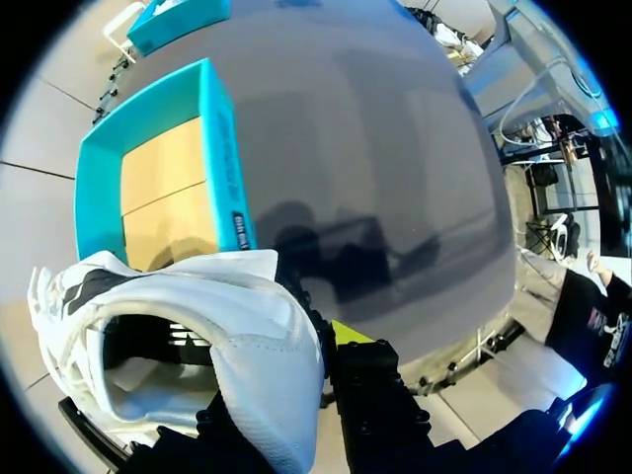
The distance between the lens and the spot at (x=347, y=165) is 13.4 inches.
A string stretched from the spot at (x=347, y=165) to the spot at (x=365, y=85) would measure 7.9 inches.
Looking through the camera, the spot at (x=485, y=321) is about 15.1 inches away.
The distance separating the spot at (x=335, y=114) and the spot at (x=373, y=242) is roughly 9.7 inches.
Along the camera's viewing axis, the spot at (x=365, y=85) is 13.2 inches out.
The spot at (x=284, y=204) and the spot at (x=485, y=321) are 22.6 inches apart.
